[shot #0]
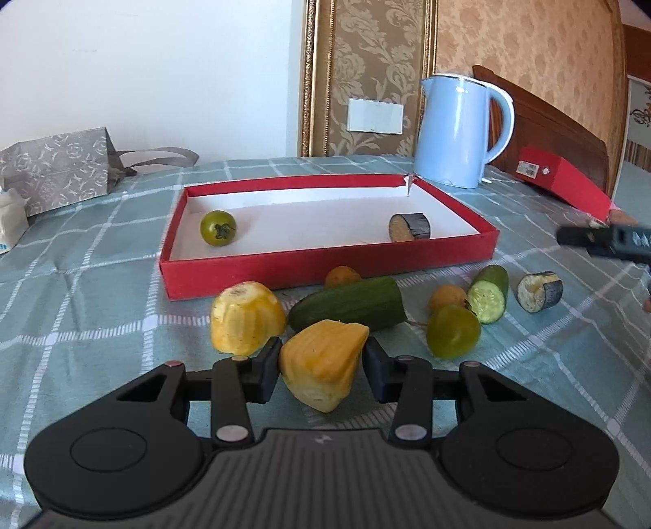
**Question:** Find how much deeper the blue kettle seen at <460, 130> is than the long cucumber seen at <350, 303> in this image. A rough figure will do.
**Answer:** It's 329 mm deeper.

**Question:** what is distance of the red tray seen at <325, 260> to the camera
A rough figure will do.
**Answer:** Looks like 223 mm.

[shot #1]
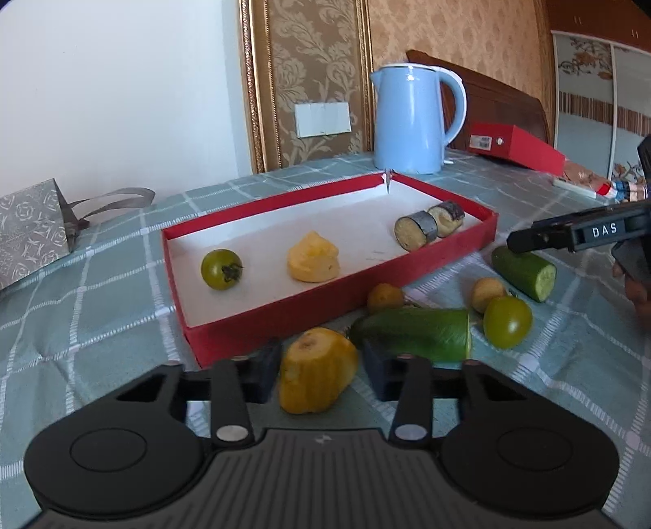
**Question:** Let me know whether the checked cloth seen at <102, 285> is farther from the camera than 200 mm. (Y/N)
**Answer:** Y

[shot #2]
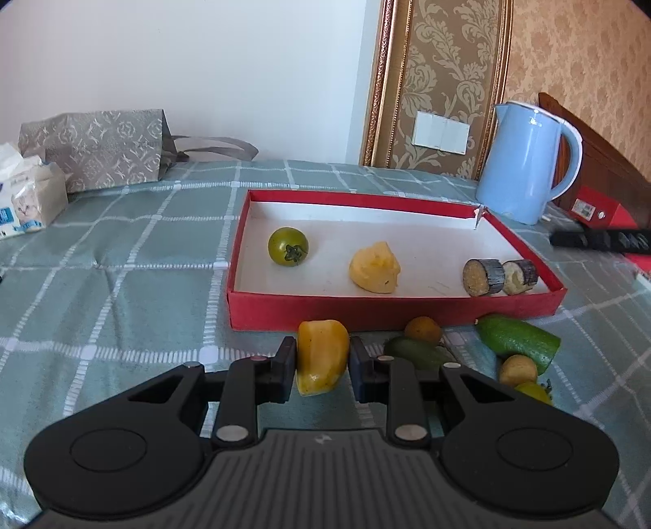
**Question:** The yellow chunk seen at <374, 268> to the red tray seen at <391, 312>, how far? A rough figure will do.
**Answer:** approx 49 mm

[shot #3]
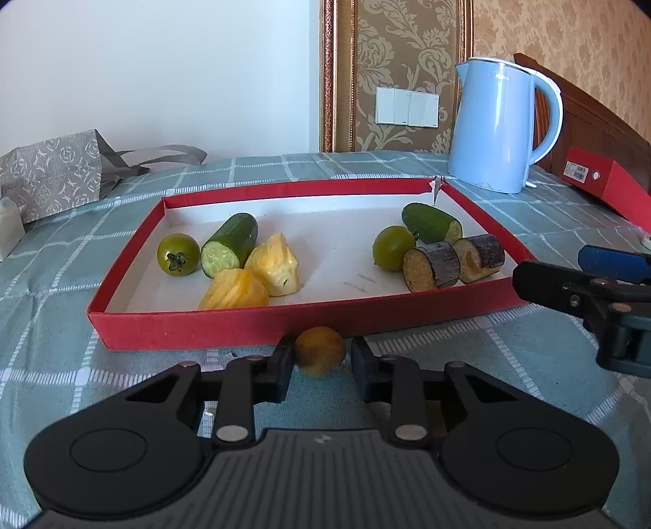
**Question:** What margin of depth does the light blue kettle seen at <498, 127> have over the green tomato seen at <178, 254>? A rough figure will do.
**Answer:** Approximately 192 mm.

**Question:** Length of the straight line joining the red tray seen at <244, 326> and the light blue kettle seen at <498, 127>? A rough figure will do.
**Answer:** Best guess: 489 mm.

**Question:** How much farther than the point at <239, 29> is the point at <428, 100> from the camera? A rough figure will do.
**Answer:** Estimated 115 mm.

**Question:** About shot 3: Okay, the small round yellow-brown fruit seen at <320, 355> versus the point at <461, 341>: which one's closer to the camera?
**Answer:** The small round yellow-brown fruit seen at <320, 355> is nearer.

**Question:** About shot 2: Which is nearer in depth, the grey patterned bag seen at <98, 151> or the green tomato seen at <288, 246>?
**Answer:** That's the green tomato.

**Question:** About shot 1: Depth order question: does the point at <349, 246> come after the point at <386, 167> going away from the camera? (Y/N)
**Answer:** N

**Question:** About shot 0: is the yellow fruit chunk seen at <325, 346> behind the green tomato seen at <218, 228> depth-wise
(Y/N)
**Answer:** N

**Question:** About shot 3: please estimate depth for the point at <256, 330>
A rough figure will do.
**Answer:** Roughly 160 mm.

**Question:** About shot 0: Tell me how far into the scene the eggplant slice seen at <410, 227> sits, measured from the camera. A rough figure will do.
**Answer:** Roughly 274 mm.

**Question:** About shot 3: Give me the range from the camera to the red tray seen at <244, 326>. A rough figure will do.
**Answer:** The red tray seen at <244, 326> sits about 156 mm away.

